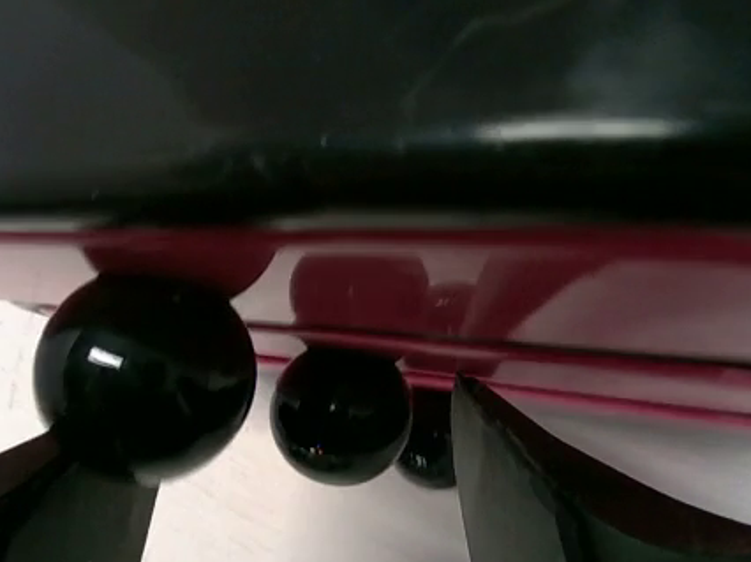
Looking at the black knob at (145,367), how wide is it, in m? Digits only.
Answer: 0.031
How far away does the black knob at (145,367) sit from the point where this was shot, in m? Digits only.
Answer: 0.093
